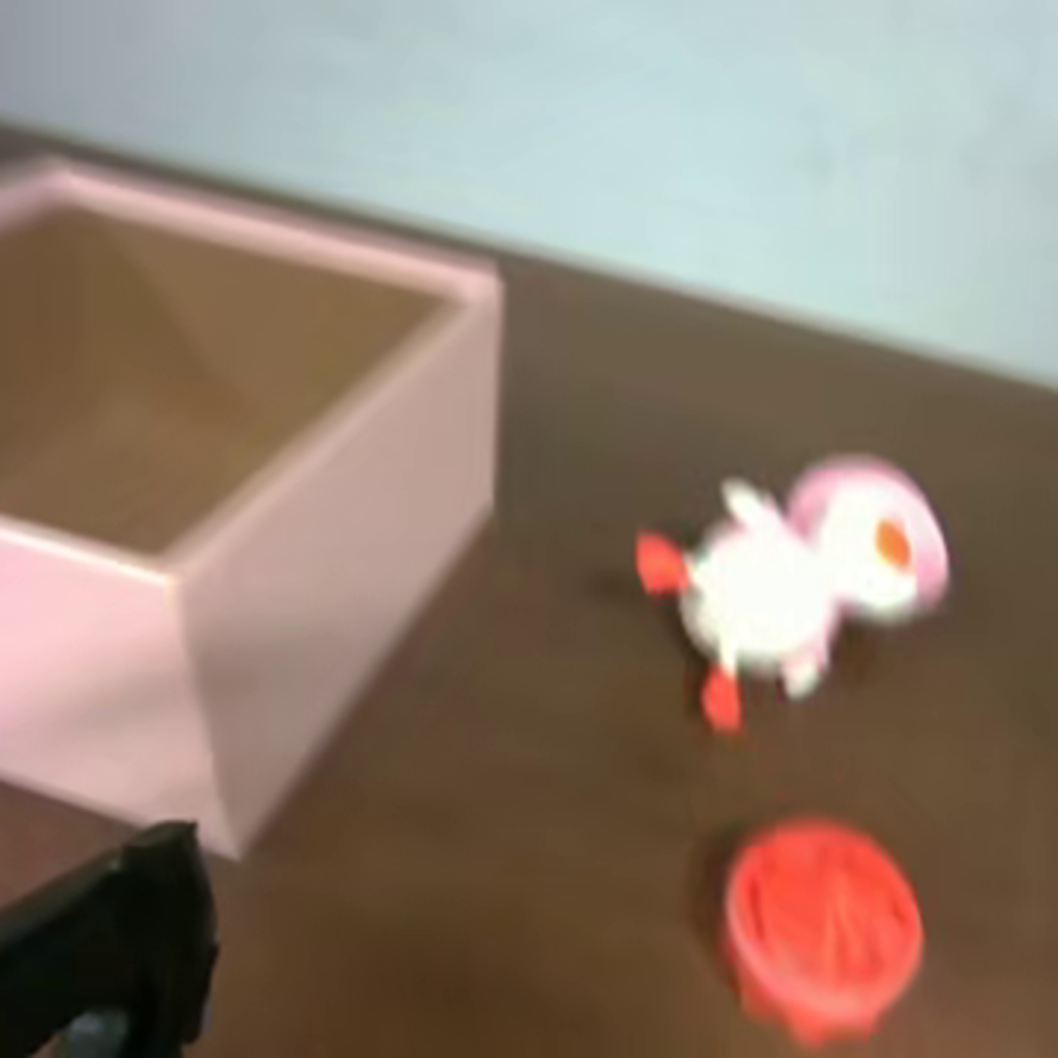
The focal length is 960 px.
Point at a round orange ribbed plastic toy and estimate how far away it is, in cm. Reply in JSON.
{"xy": [821, 906], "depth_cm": 24.9}
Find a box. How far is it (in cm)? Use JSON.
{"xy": [124, 392], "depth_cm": 41.7}
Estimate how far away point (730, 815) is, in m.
0.30
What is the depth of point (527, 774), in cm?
29.8
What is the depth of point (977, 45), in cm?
50.9
